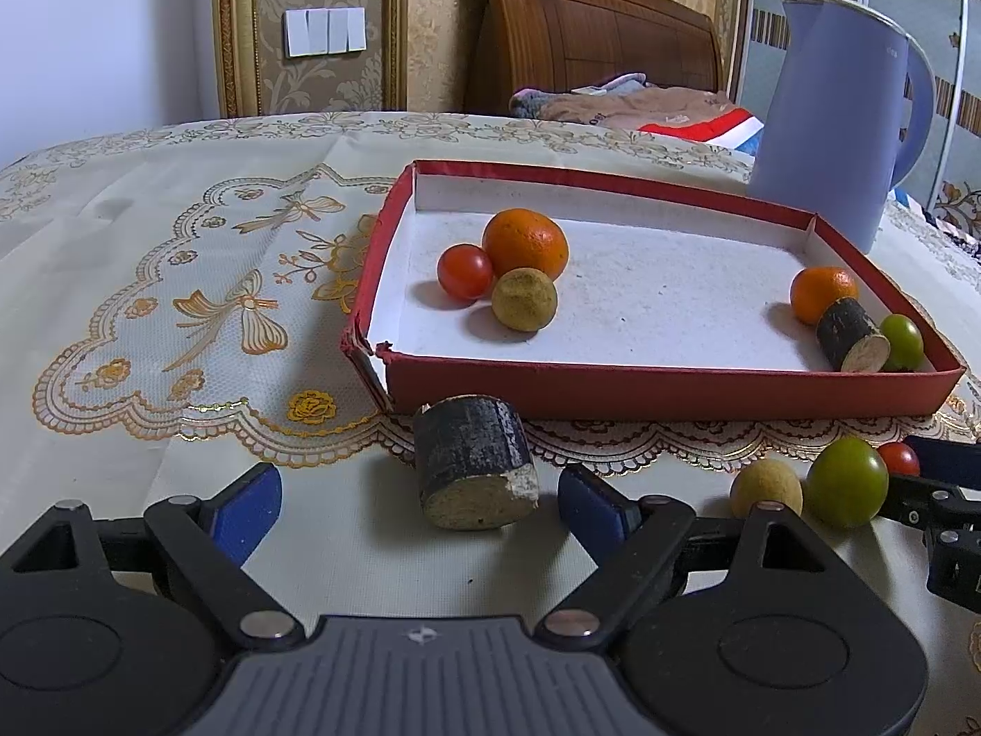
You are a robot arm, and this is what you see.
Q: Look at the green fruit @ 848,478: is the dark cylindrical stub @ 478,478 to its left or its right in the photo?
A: left
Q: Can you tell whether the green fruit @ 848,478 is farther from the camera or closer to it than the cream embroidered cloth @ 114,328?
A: closer
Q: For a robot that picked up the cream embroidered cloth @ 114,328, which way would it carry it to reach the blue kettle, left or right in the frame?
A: right
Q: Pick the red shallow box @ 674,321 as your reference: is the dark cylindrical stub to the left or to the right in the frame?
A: left
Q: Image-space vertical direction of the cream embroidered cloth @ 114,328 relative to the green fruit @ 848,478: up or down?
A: up
